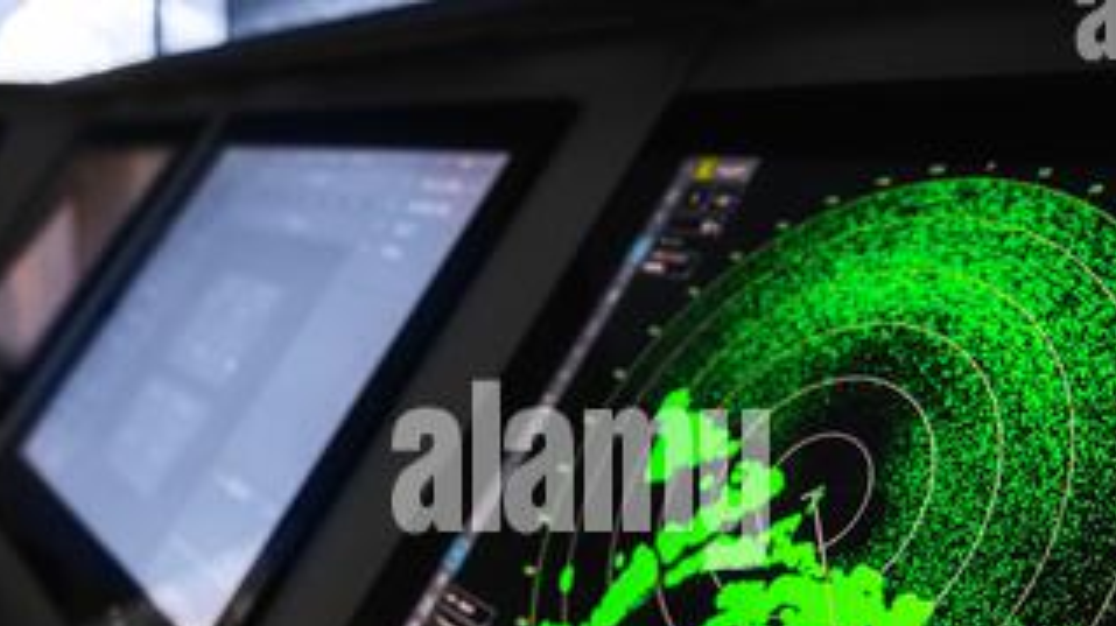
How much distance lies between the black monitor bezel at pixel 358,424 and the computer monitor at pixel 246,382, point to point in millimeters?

119 mm

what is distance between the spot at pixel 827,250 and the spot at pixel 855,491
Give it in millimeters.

106 mm

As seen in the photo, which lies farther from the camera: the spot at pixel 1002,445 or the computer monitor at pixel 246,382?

The computer monitor at pixel 246,382

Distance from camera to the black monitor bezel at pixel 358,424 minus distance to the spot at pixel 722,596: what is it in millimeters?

201 mm

